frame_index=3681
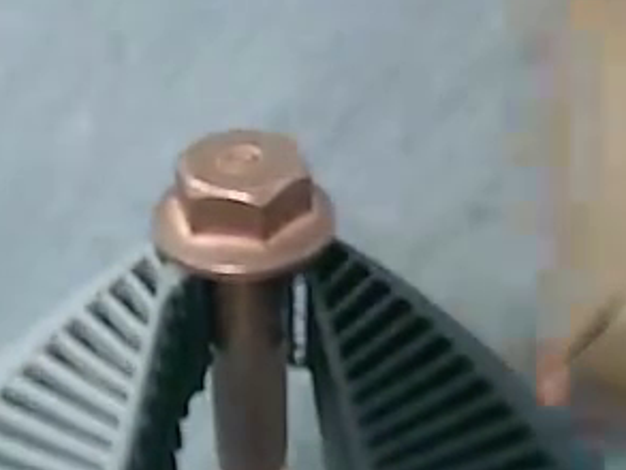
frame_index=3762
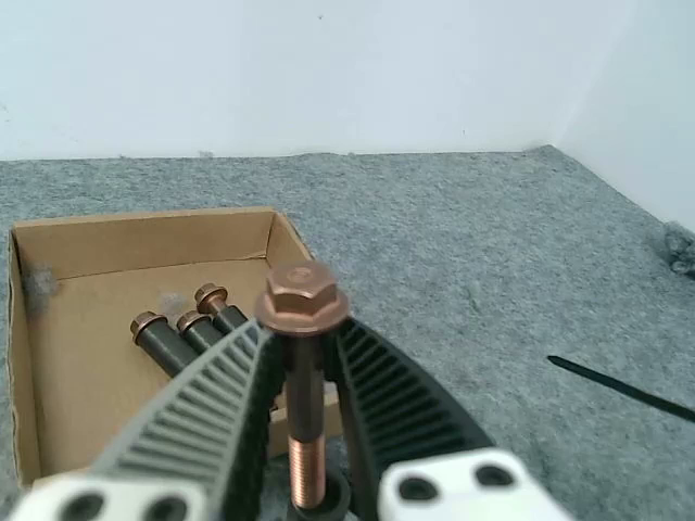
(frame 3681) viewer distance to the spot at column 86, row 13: 272 mm.
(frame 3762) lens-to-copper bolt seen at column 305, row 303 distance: 107 mm.
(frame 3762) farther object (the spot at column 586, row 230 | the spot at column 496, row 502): The spot at column 586, row 230.
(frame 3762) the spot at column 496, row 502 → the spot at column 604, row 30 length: 705 mm.
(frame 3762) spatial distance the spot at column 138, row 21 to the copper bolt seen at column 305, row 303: 348 mm.
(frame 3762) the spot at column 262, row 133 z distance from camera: 488 mm.
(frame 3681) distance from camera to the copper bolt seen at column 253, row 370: 117 mm.
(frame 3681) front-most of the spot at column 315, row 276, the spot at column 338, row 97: The spot at column 315, row 276.
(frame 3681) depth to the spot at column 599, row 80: 275 mm.
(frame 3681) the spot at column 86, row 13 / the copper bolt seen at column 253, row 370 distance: 183 mm.
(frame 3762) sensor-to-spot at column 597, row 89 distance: 682 mm.
